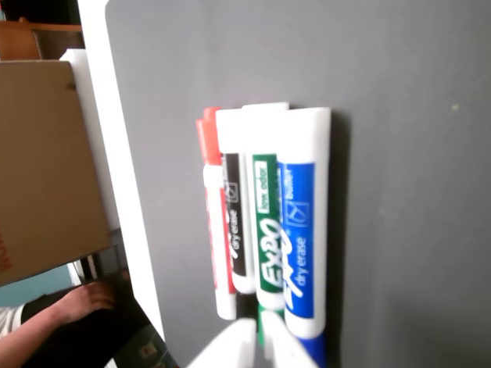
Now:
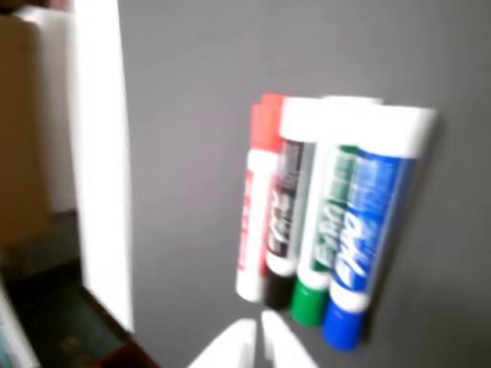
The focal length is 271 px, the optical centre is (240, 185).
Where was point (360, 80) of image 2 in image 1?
[277, 84]
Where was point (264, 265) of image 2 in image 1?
[232, 283]
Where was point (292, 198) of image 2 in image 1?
[237, 212]
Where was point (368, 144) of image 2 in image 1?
[281, 151]
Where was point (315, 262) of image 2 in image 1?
[264, 282]
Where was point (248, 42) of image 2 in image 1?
[191, 59]
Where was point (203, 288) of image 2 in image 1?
[199, 305]
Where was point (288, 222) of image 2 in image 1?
[240, 238]
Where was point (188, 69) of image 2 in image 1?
[157, 91]
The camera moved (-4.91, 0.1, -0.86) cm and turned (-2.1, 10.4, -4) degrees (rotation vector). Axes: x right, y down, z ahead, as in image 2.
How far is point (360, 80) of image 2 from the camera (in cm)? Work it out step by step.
Match in image 1: (277, 84)
Lens distortion: small
With the camera's turn undone = (277, 84) rotated by (2.1, -10.4, 4) degrees = (235, 75)
Disparity in x = 235 - 360 = -125 px
Pixels from centre = 235 - 240 = -5 px
Depth = (focal length * move right - pixels from centre * move ahead) / disparity = (271 * (-4.91) - (-5) * (-0.86)) / (-125) = (-1330.61 - 4.3) / (-125) = -1334.91 / (-125) = 10.7 cm
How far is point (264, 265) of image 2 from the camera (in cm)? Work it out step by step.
Match in image 1: (232, 283)
Lens distortion: small
With the camera's turn undone = (232, 283) rotated by (2.1, -10.4, 4) degrees = (176, 272)
Disparity in x = 176 - 264 = -88 px
Pixels from centre = 176 - 240 = -64 px
Depth = (focal length * move right - pixels from centre * move ahead) / disparity = (271 * (-4.91) - (-64) * (-0.86)) / (-88) = (-1330.61 - 55.04) / (-88) = -1385.65 / (-88) = 15.7 cm
